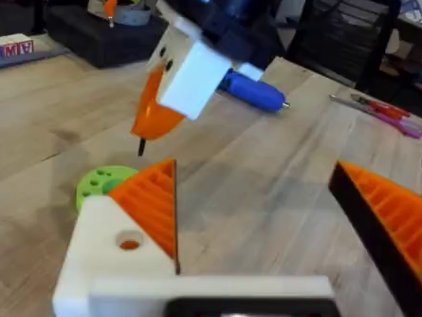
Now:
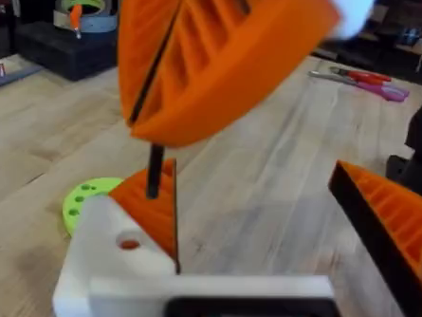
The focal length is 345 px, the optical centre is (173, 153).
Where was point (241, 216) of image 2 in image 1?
[249, 225]
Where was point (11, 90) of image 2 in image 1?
[37, 68]
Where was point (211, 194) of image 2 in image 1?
[222, 198]
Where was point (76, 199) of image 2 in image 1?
[91, 183]
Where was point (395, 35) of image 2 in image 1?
[417, 74]
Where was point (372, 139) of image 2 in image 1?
[385, 170]
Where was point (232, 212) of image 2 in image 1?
[241, 219]
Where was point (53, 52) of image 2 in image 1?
[83, 37]
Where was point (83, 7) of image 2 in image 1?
out of view
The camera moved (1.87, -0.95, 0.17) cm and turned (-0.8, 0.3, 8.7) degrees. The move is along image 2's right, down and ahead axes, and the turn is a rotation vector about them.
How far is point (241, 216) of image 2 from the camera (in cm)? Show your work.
Match in image 1: (249, 225)
Lens distortion: small
Without the rotation = (249, 225) rotated by (0.8, -0.3, -8.7) degrees = (257, 208)
Parallax in x = 257 - 241 = 16 px
Pixels from centre = 257 - 173 = 84 px
Depth = (focal length * move right - pixels from centre * move ahead) / parallax = (345 * 1.87 - 84 * 0.17) / 16 = (645.15 - 14.28) / 16 = 630.87 / 16 = 39.4 cm
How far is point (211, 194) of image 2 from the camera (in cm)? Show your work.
Match in image 1: (222, 198)
Lens distortion: small
Without the rotation = (222, 198) rotated by (0.8, -0.3, -8.7) degrees = (226, 185)
Parallax in x = 226 - 211 = 15 px
Pixels from centre = 226 - 173 = 53 px
Depth = (focal length * move right - pixels from centre * move ahead) / parallax = (345 * 1.87 - 53 * 0.17) / 15 = (645.15 - 9.01) / 15 = 636.14 / 15 = 42.4 cm
